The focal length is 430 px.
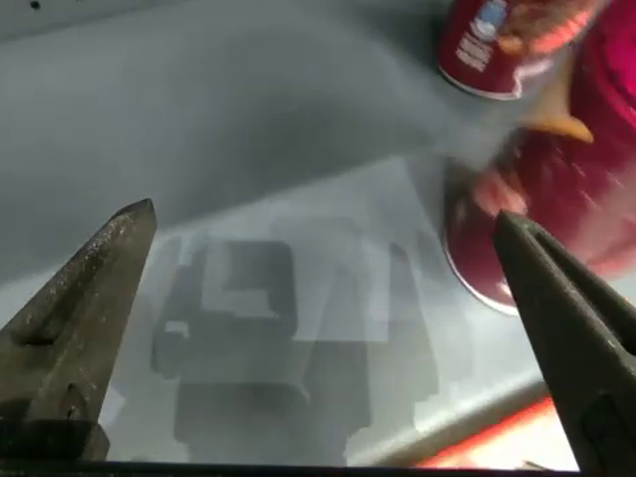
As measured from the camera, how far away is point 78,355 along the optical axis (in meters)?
0.078

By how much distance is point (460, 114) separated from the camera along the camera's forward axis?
9.94 inches

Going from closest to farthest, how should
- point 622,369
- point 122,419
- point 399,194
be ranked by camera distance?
point 622,369 < point 122,419 < point 399,194

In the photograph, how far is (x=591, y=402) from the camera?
0.085 m

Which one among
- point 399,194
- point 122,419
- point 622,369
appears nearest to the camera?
point 622,369

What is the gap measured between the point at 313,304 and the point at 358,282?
0.077 feet

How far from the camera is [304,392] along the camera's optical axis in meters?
0.176

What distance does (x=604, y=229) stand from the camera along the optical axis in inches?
5.49

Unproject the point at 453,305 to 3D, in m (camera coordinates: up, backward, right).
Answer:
(-0.030, -0.200, 0.062)

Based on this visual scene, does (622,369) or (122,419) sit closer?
(622,369)

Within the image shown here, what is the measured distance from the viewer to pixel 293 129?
23.6cm

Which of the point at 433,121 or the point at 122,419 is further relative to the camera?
the point at 433,121

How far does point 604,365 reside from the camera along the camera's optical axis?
3.24 inches

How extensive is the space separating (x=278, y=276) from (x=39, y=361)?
0.131 metres

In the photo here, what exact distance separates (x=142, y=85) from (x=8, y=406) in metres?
0.215

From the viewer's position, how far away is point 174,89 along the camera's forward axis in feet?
0.788

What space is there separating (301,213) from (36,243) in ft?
0.411

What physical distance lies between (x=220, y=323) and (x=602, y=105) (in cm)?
15.3

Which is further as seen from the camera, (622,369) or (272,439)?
(272,439)

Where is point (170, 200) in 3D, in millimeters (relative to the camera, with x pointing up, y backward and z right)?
(19, -208, -72)

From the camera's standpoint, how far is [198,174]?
0.217m

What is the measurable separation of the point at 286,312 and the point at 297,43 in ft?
0.558

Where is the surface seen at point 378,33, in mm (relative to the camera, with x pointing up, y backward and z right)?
(129, -276, 38)
